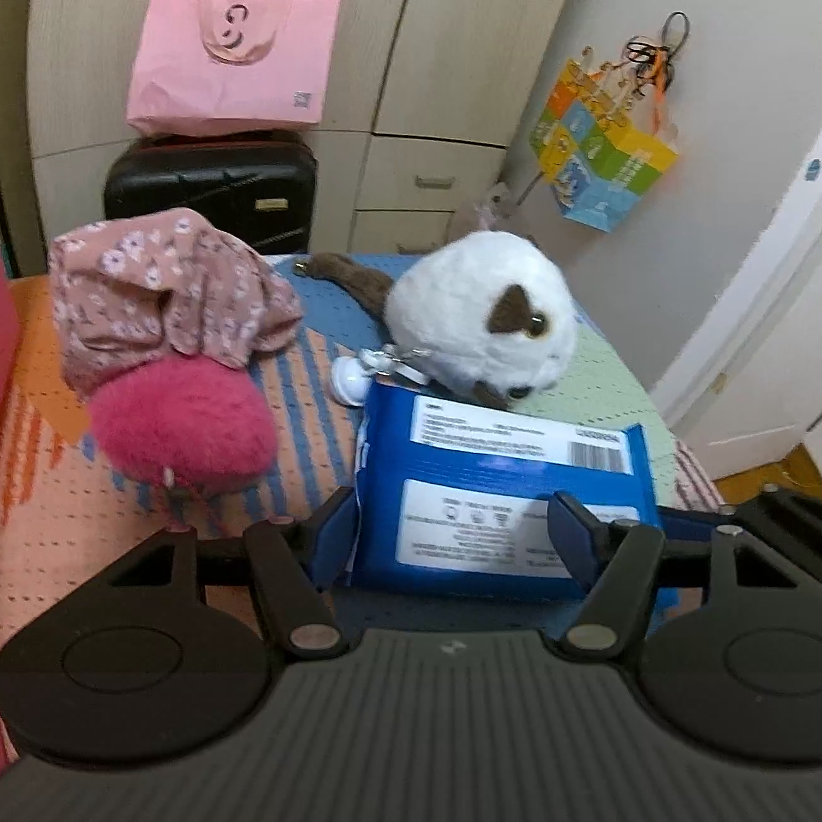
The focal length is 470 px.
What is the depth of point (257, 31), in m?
0.52
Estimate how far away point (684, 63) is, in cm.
56.1
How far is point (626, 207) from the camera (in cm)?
70.0
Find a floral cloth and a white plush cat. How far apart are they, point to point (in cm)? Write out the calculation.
Floral cloth: at (167, 284), depth ≈ 11.4 cm
White plush cat: at (482, 310), depth ≈ 17.1 cm
Difference in the image plane ≈ 9.2 cm
Depth difference = 17.1 - 11.4 = 5.7 cm
Distance = √(difference in the image plane² + depth difference²) = √(9.2² + 5.7²) = 10.8 cm
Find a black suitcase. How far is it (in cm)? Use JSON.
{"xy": [211, 184], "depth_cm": 58.4}
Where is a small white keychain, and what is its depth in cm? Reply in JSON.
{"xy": [350, 379], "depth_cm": 18.6}
